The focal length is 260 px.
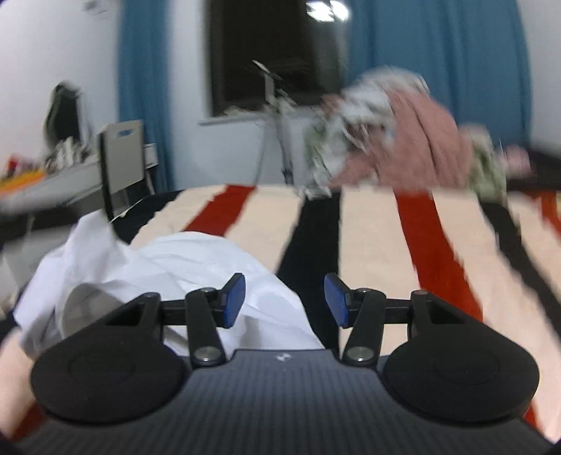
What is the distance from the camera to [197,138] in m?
1.755

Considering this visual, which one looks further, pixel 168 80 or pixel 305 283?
pixel 168 80

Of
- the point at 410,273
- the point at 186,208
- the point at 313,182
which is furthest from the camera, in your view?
the point at 313,182

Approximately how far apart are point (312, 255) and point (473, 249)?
28.6 centimetres

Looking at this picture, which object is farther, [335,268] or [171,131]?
[171,131]

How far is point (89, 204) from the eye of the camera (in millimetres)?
1152

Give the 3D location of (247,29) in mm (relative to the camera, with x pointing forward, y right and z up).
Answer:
(1502, -268, 1348)

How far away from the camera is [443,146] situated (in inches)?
36.93

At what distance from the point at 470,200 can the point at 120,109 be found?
85.98 inches

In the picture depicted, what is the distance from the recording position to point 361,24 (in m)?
1.220

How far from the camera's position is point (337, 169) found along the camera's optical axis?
1178mm

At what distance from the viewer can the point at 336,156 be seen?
1.185 m

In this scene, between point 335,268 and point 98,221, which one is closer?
point 98,221

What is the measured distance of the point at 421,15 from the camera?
112.7cm

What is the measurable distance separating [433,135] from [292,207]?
80.1 centimetres

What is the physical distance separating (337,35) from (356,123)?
91.5 cm

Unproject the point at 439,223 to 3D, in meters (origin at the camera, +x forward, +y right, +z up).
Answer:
(0.441, 0.299, -0.013)

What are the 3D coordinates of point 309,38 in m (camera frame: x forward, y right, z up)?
(1.489, 0.170, 1.236)

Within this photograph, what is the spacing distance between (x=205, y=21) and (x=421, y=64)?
1.519m

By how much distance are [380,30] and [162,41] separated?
151.3 centimetres

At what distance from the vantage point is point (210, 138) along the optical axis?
173.9 centimetres

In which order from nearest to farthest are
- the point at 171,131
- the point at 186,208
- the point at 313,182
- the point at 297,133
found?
the point at 186,208 → the point at 313,182 → the point at 297,133 → the point at 171,131

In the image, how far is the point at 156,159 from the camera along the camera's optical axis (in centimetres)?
168.6
